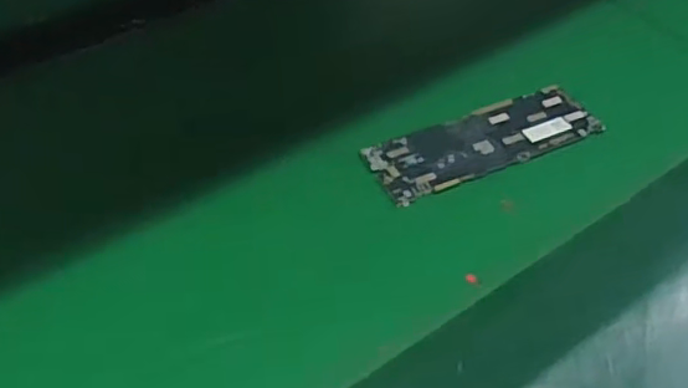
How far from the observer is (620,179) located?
338 millimetres

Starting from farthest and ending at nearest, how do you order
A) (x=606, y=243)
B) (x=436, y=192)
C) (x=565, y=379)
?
(x=436, y=192) → (x=606, y=243) → (x=565, y=379)

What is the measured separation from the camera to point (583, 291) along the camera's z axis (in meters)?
0.298

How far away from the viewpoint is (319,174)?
1.183ft

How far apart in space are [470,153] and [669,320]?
0.411ft

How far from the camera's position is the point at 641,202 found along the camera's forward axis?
12.73 inches

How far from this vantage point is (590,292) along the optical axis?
297 millimetres

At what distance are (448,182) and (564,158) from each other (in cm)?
6.1

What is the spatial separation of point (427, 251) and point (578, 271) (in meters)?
0.066

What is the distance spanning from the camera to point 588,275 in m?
0.303

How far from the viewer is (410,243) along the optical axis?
0.333 metres

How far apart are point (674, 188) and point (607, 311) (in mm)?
78

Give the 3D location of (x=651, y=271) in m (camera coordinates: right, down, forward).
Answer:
(0.130, 0.033, 0.302)

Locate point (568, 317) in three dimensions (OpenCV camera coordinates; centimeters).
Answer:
(9.0, 5.0, 28.9)

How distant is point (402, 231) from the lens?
33.7cm

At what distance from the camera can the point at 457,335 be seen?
28.5 cm

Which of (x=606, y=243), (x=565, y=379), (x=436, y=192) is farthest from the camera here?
(x=436, y=192)

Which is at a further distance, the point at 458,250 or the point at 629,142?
the point at 629,142

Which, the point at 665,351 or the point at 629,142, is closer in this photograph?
the point at 665,351

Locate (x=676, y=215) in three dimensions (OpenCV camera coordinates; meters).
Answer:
(0.149, 0.010, 0.321)

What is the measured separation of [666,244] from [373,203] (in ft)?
0.433

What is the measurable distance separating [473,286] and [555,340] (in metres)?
0.043

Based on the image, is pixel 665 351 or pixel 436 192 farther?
pixel 436 192
